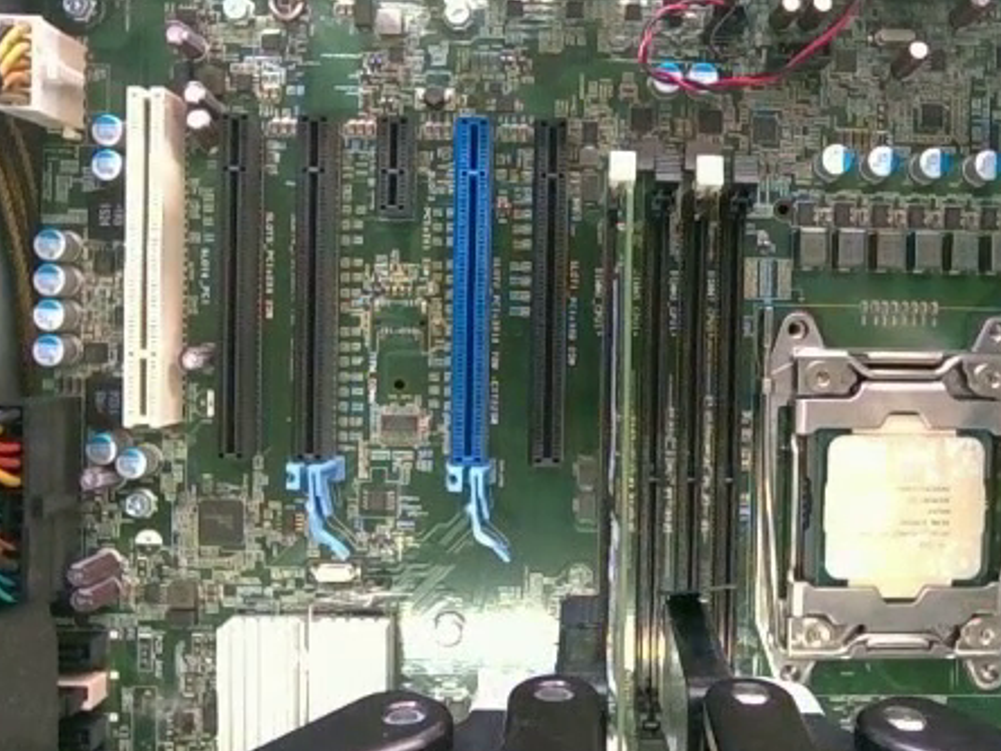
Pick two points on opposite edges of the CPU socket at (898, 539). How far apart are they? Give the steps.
Actual span ≈ 8.2 cm
Endpoints: (895, 656), (905, 352)
Span in pixels = √((905 − 895)² + (656 − 352)²) = 304 px
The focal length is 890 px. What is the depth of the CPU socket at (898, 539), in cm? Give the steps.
Distance from the camera = focal length × actual span / span in pixels = 890 × 8.2 / 304 = 24.0 cm
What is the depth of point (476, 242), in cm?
23.3
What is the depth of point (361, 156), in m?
0.236
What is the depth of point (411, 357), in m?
0.238
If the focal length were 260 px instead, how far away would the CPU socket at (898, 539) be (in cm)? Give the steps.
Distance from the camera = focal length × actual span / span in pixels = 260 × 8.2 / 304 = 7.0 cm
